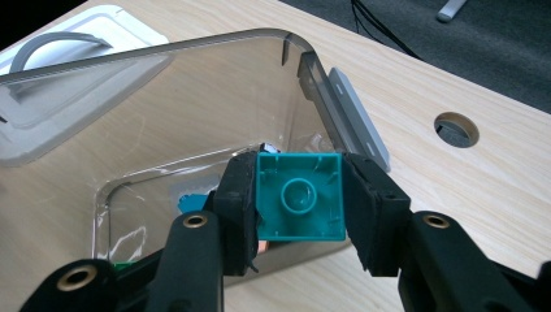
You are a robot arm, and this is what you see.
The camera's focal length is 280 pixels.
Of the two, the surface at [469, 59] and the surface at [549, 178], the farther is the surface at [469, 59].
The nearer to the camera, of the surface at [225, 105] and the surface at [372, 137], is the surface at [372, 137].
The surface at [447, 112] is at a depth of 33.7 cm.
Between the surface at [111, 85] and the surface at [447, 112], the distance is 35.3 cm.
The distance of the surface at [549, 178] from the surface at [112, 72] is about 42.2 cm.
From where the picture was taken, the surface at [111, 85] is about 20.8 cm away.
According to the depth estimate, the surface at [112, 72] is 19.9 cm from the camera.
